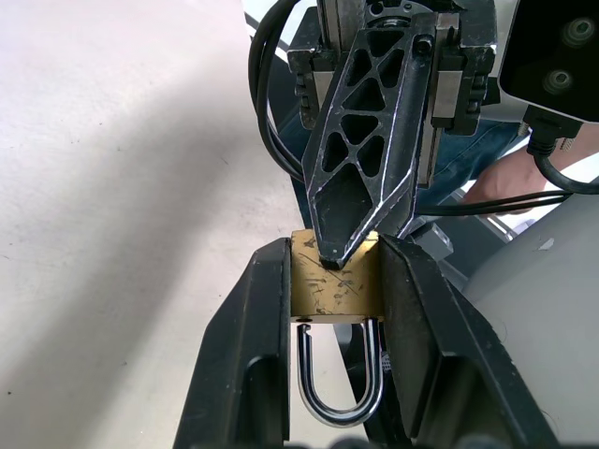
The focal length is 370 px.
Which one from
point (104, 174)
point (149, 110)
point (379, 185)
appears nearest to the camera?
point (379, 185)

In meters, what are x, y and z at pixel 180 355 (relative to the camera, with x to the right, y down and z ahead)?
(-0.061, 0.066, 0.187)

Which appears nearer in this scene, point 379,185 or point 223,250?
point 379,185

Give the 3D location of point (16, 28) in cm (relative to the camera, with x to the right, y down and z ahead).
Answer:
(-18.0, -12.6, 23.4)

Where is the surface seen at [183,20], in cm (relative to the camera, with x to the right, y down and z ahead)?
(-11.4, -20.3, 36.2)

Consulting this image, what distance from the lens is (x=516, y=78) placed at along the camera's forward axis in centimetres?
12.8

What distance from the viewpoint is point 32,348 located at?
15.1 centimetres

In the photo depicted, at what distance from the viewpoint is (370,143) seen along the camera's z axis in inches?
3.66

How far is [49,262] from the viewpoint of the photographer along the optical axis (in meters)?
0.172

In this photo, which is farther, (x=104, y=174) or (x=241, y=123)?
(x=241, y=123)

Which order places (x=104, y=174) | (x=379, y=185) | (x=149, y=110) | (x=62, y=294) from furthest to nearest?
(x=149, y=110) > (x=104, y=174) > (x=62, y=294) > (x=379, y=185)

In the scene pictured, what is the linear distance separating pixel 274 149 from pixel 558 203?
219 mm

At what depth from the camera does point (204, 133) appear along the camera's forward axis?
0.290 m

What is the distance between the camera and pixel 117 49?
282 millimetres

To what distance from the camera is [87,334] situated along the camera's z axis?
0.166m

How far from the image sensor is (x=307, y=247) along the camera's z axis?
10.2cm

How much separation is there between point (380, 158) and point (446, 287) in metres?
0.037

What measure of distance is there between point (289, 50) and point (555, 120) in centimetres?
10.3

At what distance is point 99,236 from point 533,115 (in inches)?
8.25

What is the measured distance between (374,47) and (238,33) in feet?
1.184

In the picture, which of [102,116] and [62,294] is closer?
[62,294]

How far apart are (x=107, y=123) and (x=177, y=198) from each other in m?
0.067

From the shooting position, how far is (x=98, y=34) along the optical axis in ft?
0.913
